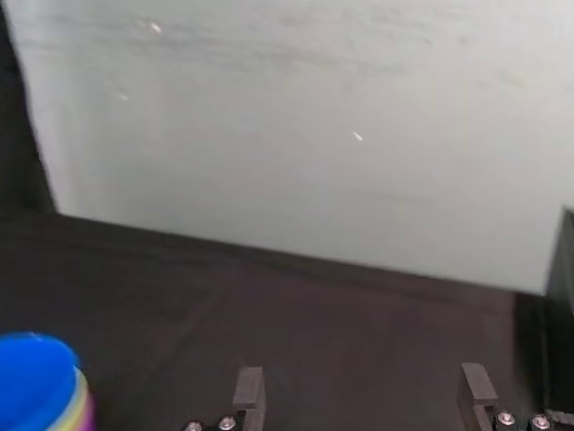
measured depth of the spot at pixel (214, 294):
43 centimetres
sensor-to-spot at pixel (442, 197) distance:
67 centimetres
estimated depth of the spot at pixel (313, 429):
30 centimetres
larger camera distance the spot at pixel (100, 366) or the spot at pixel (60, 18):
The spot at pixel (60, 18)
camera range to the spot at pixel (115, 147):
88 centimetres
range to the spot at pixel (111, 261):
49 centimetres
